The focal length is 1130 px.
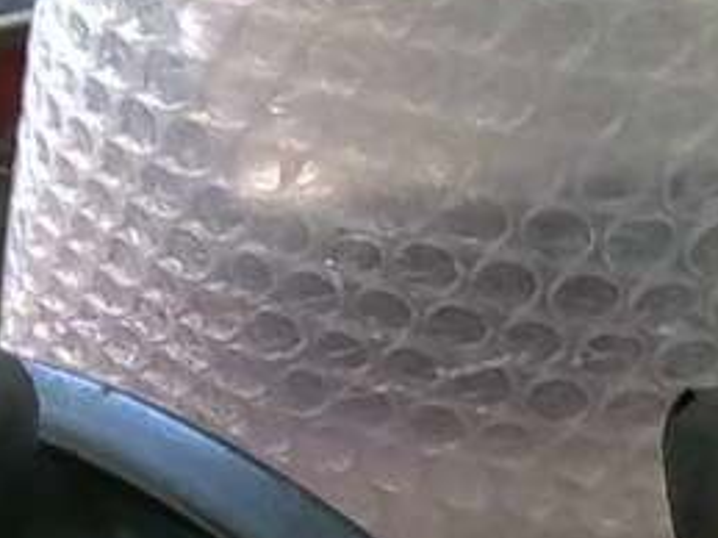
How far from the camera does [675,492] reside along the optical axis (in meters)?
0.110

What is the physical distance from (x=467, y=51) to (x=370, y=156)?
20mm

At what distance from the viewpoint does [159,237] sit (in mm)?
173

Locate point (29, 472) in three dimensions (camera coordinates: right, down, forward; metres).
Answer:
(-0.028, 0.018, 0.096)

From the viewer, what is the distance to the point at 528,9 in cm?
14.4

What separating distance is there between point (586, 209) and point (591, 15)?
2.5 centimetres

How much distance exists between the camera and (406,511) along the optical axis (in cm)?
18.8

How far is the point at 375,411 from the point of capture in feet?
0.590

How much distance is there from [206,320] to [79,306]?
3.2cm

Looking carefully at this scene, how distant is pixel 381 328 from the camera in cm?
17.1

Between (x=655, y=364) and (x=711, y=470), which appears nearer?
(x=711, y=470)

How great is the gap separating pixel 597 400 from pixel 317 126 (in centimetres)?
5.7

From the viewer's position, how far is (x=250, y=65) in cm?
15.0

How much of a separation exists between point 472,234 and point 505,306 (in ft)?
0.039

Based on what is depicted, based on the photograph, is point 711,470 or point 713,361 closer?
point 711,470

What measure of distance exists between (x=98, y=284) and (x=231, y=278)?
0.031 m

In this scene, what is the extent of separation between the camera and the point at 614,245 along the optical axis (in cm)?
15.2

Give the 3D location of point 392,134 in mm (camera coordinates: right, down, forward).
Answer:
(4, -18, 155)

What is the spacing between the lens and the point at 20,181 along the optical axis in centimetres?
21.3

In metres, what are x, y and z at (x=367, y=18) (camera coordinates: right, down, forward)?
(0.001, -0.032, 0.144)
